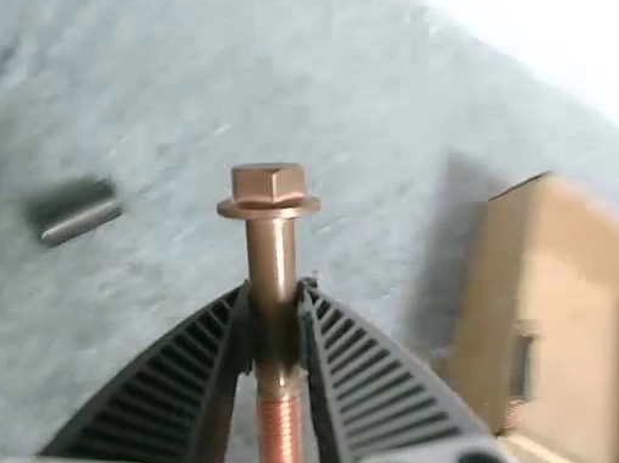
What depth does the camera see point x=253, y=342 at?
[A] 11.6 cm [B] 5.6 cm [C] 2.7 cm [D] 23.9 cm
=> A
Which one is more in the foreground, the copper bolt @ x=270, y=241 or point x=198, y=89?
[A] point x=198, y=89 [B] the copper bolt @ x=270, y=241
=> B
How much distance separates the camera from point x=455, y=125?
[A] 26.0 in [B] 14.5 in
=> B
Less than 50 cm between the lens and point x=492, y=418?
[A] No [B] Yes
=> B
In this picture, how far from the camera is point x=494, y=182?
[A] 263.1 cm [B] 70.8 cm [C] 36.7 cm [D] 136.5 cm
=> C
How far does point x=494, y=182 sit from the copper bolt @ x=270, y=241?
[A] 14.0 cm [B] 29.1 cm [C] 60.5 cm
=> B
